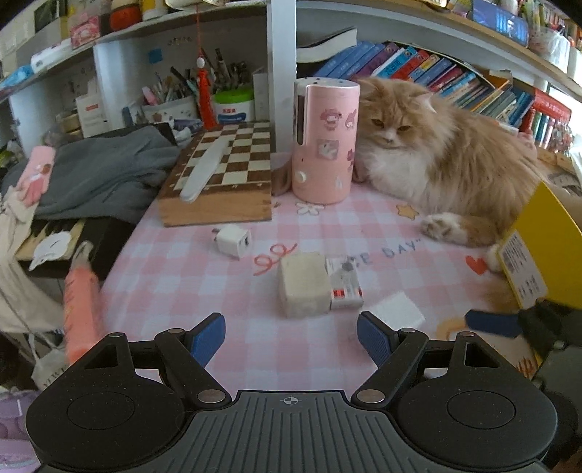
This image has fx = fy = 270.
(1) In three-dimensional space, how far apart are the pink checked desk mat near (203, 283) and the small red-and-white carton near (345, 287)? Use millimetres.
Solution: 139 millimetres
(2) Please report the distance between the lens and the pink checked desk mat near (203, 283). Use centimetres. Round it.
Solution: 26 centimetres
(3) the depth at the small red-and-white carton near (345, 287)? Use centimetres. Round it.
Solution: 24 centimetres
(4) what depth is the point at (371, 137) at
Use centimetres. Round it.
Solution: 36 centimetres
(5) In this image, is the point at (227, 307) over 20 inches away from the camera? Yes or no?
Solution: No
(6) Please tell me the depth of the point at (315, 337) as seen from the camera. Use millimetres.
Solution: 223 millimetres
